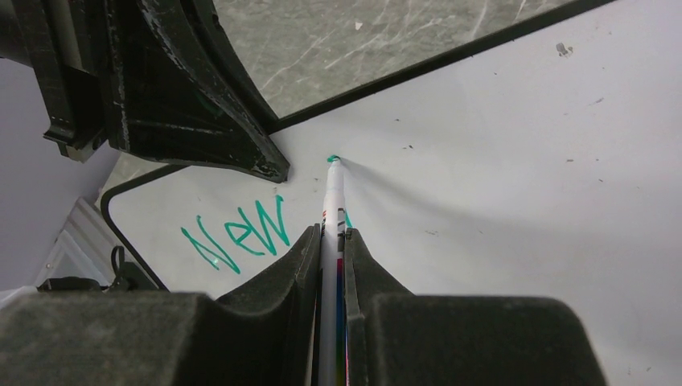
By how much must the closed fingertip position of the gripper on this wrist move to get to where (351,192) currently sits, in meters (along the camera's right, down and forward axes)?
(0.008, -0.018, 0.036)

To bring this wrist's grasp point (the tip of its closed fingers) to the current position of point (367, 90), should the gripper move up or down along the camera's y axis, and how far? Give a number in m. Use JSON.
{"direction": "up", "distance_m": 0.065}

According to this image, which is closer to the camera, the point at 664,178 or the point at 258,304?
the point at 258,304

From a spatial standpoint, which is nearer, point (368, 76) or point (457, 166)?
point (457, 166)

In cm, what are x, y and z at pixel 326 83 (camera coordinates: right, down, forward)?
(-2.7, -14.1, 45.6)

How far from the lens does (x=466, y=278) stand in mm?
198

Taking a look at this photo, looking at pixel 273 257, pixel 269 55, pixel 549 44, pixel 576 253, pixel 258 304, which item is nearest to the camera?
pixel 258 304

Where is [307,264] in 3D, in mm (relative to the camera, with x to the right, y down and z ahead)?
(-12, 22, 102)

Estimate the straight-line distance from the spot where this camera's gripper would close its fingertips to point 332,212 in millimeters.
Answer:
10

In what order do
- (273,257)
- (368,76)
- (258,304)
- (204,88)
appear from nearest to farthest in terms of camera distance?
(258,304) → (204,88) → (273,257) → (368,76)

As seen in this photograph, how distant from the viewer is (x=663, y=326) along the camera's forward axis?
0.19 m

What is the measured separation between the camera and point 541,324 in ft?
0.10

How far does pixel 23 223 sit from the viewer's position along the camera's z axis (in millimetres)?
574

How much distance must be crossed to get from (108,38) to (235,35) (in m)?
0.47

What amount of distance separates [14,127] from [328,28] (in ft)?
1.59

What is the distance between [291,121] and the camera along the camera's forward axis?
0.18 meters

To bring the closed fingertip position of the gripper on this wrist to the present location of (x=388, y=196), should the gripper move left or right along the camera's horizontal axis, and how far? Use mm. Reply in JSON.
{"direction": "right", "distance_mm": 27}

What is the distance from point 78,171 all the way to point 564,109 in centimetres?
72.9

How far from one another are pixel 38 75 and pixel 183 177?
0.08 meters

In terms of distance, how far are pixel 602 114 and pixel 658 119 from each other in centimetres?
2.0

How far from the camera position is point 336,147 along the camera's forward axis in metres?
0.18

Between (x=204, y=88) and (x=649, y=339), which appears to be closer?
(x=204, y=88)

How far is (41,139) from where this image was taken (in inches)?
21.32

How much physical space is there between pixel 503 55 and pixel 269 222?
5.85 inches

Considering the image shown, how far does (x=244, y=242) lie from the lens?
0.723 ft

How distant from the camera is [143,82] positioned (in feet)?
0.50

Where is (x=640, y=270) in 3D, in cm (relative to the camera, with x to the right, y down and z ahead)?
(14.7, 4.0, 17.3)
